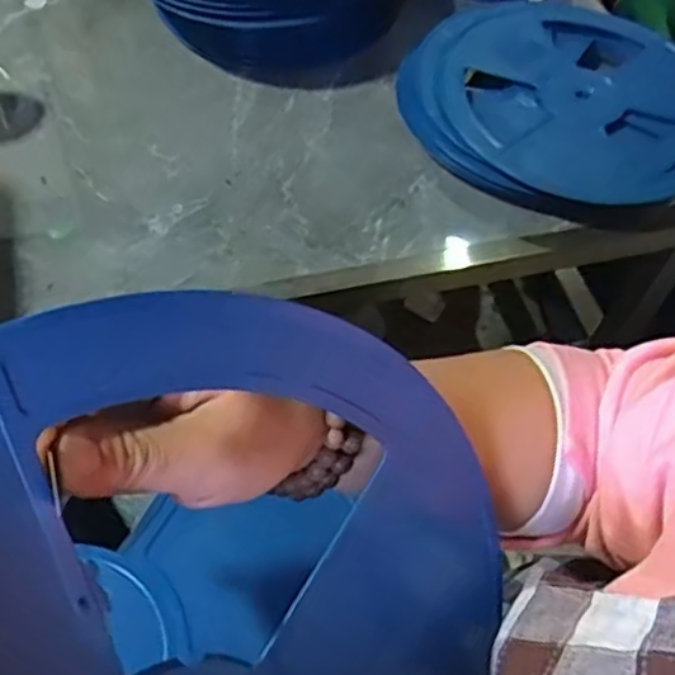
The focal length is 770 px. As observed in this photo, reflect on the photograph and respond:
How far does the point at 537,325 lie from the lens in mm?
1390

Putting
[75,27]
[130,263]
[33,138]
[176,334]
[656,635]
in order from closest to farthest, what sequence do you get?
[176,334] < [656,635] < [130,263] < [33,138] < [75,27]

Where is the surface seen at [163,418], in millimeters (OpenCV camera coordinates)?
(-56, 25, 246)

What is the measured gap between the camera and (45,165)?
0.818 m

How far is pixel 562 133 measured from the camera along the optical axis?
853mm

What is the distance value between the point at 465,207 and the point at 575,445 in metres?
0.517

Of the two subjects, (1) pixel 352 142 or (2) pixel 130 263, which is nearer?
(2) pixel 130 263

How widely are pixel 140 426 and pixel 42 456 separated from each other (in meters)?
0.040

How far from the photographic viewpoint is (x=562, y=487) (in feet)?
1.203

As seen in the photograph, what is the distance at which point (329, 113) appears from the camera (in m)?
0.911

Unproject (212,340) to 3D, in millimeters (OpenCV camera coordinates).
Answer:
(-37, 1, 228)

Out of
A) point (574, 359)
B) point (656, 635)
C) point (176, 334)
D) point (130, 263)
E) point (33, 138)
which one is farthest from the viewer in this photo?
point (33, 138)

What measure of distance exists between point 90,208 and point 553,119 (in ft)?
1.700

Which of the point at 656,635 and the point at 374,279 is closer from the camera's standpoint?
the point at 656,635

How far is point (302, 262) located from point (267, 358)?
1.753 ft

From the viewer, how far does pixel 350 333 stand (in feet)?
0.857

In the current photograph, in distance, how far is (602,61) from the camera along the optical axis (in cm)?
93.7

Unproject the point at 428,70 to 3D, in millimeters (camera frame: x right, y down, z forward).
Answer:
(108, -317, 899)

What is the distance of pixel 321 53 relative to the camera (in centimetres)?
93.6

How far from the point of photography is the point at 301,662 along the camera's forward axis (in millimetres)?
272

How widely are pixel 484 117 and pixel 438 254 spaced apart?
0.183 m

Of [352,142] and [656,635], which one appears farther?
[352,142]

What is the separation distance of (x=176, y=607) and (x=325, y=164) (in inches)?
22.72
